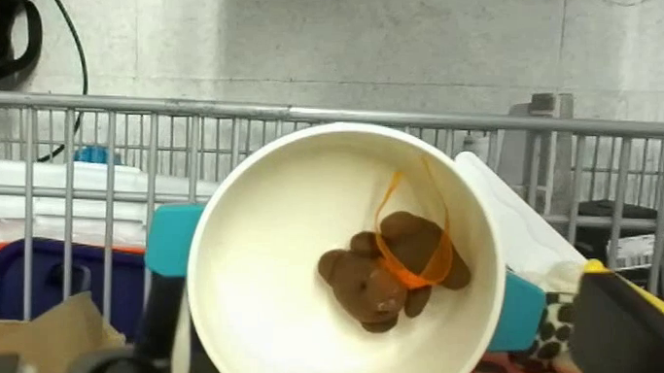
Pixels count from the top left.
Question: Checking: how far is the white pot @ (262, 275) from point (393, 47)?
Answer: 78.1 centimetres

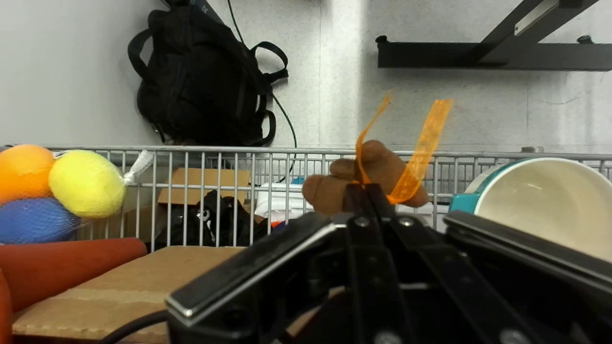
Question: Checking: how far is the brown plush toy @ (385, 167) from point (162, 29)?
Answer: 75.2 centimetres

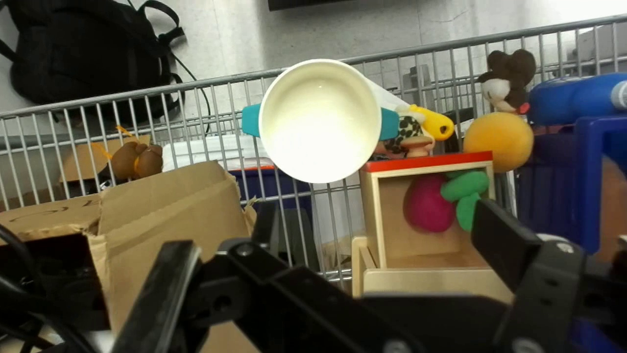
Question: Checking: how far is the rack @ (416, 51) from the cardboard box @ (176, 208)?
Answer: 30.5 centimetres

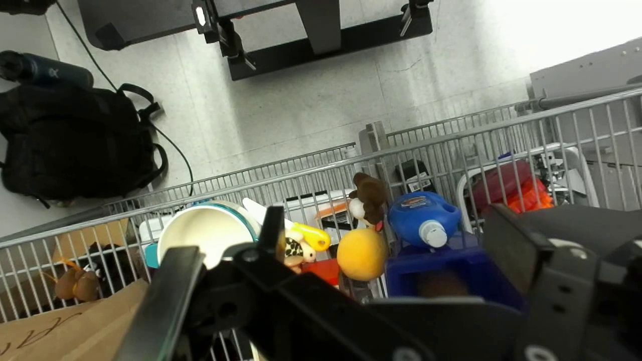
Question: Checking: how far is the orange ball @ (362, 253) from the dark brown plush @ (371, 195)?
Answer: 7.1 centimetres

